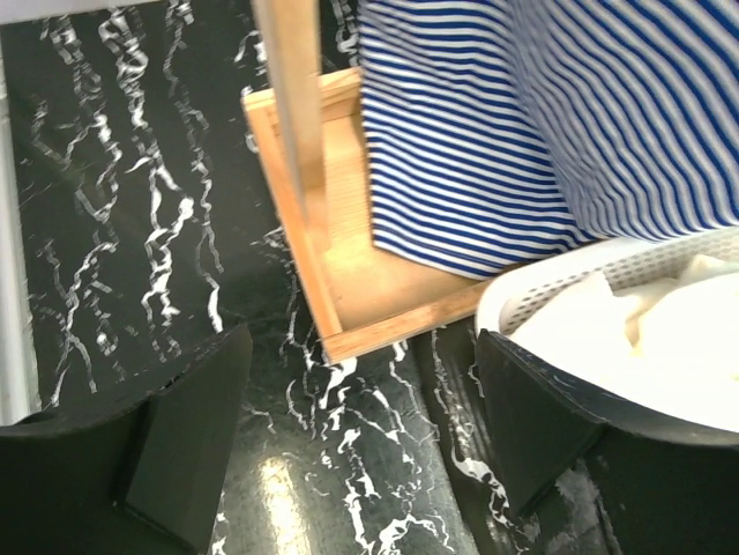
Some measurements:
The depth offset of the spot at pixel <292, 241> relative to the spot at pixel <672, 219> is 0.099 m.
Between the spot at pixel <512, 526> and the spot at pixel <576, 420>, the lens is nearest to the spot at pixel <576, 420>.
Ranking the spot at pixel <640, 527> and the spot at pixel <233, 527> by depth, the farther comes out as the spot at pixel <233, 527>.
The camera is separated from the spot at pixel <679, 186> by 0.238 m.
